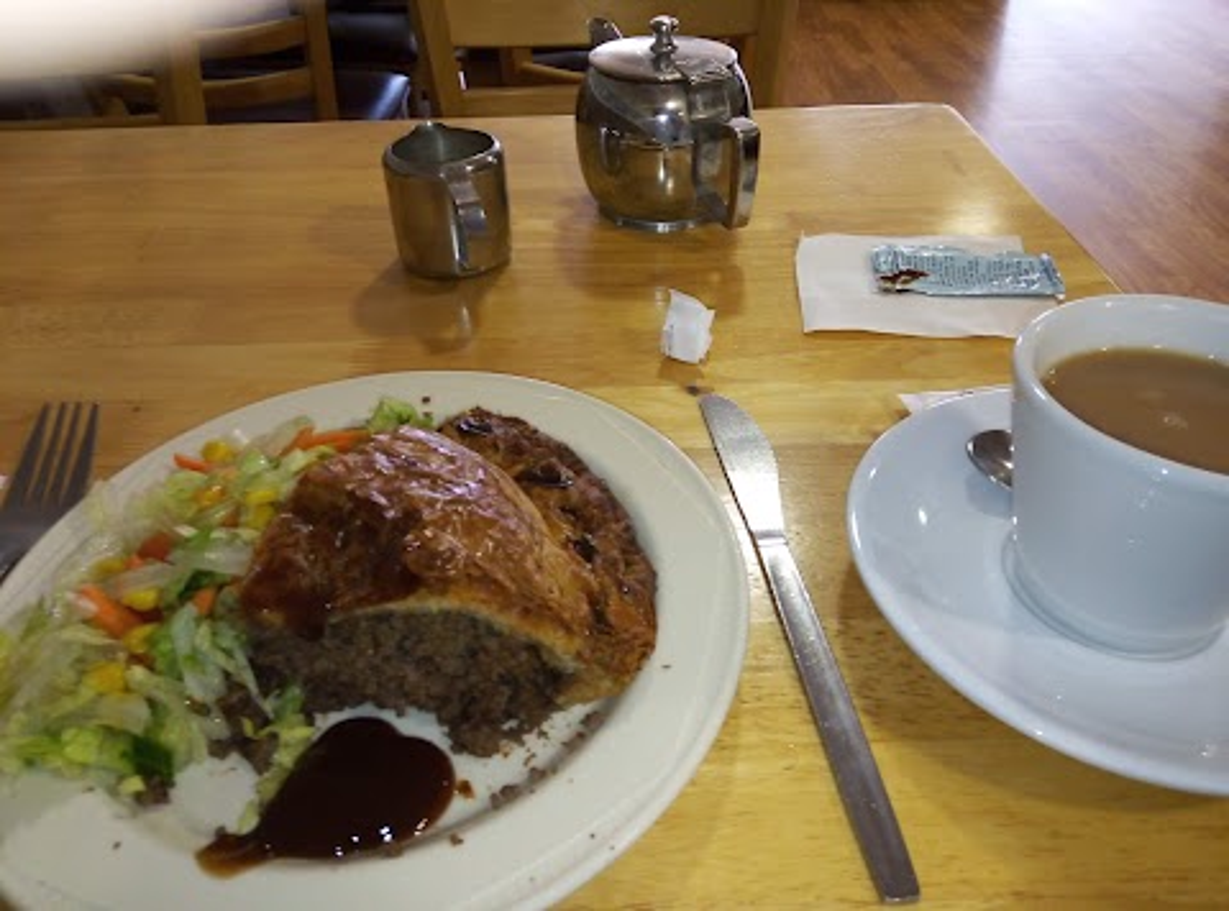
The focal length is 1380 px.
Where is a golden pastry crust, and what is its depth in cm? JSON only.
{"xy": [451, 579], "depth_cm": 51.0}
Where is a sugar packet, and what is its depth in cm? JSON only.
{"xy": [963, 272], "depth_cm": 72.4}
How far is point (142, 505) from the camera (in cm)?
56.4
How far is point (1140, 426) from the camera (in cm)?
50.2
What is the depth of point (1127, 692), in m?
0.490
